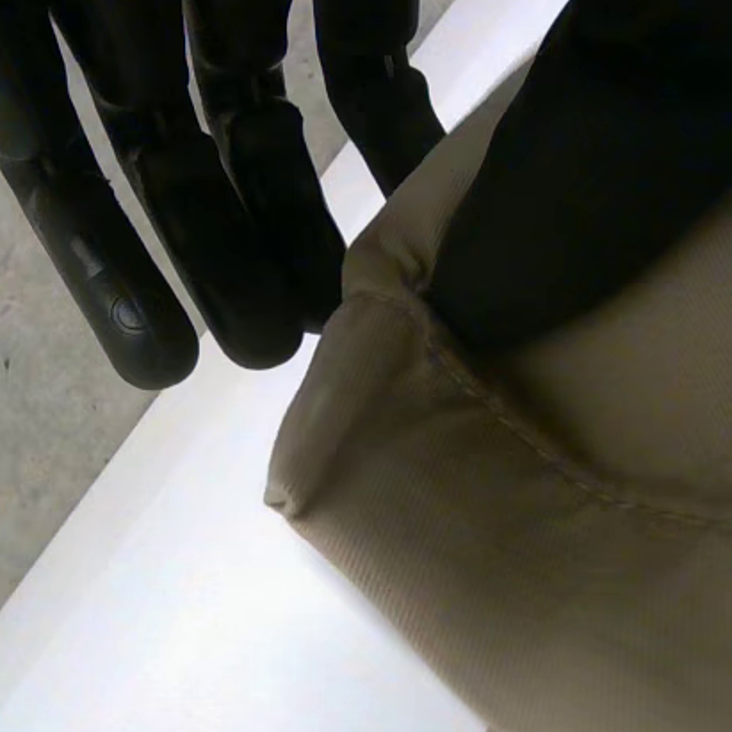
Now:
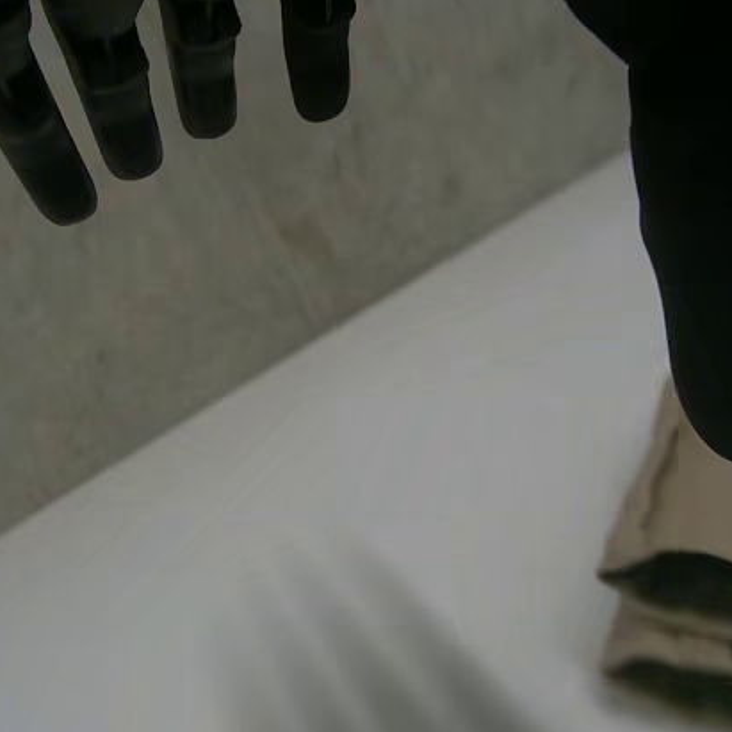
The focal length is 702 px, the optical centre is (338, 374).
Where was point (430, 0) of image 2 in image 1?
out of view
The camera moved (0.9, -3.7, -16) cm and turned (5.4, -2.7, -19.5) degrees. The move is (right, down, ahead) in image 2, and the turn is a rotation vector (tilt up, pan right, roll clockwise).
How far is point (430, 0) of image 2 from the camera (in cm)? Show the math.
Same point in image 1: out of view, so can't triangulate
Depth ~ 73.8 cm
